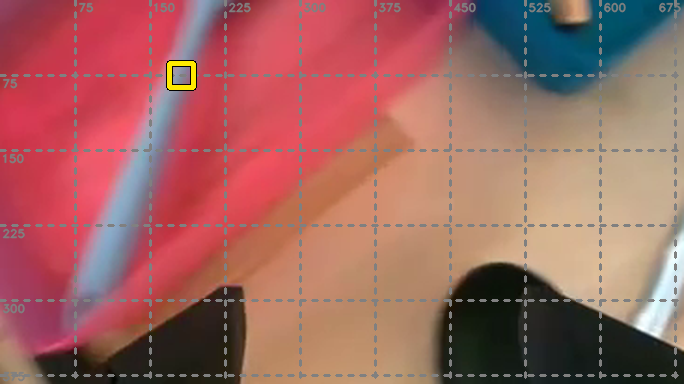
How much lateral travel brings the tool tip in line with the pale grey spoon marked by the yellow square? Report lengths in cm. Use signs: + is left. 8.8
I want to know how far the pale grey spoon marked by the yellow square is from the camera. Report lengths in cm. 31.6
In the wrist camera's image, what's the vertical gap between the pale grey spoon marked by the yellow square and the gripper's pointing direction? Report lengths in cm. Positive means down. -1.2
